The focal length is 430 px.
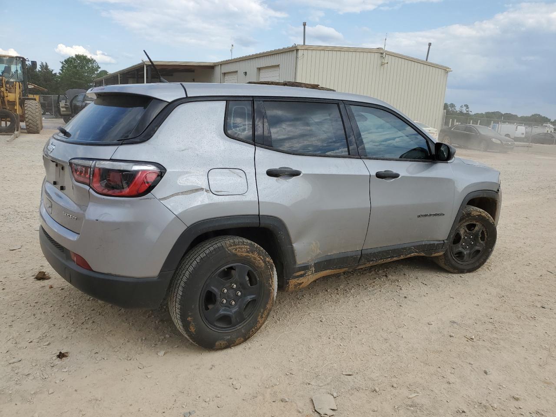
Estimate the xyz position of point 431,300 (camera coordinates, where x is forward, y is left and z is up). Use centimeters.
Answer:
(387, -138, -83)

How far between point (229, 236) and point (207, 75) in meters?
24.2

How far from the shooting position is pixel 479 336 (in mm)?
3262

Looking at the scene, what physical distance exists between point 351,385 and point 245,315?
2.75 feet

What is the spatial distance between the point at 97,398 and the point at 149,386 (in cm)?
29

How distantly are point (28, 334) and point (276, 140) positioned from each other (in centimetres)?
222

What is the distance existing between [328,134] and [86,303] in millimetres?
2382

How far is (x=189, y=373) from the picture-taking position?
8.95 ft

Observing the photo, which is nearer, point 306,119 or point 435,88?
point 306,119

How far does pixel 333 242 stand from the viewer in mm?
3375

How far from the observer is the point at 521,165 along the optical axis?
636 inches

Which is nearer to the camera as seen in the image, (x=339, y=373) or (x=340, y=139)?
(x=339, y=373)

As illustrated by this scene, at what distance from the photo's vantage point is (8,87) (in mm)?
17031

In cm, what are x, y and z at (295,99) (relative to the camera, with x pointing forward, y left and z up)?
(327, -13, 83)

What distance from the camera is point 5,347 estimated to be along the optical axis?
287 centimetres

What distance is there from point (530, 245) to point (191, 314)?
4.71 meters

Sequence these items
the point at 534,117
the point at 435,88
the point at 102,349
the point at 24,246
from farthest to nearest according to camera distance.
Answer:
the point at 534,117 > the point at 435,88 > the point at 24,246 > the point at 102,349

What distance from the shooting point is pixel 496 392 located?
2.63m

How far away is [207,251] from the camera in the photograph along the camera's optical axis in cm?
275

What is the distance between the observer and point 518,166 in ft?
51.7

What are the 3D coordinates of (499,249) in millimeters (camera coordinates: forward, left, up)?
(5359, -2759, -505)

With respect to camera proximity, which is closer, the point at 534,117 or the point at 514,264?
the point at 514,264

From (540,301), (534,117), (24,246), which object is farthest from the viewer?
(534,117)
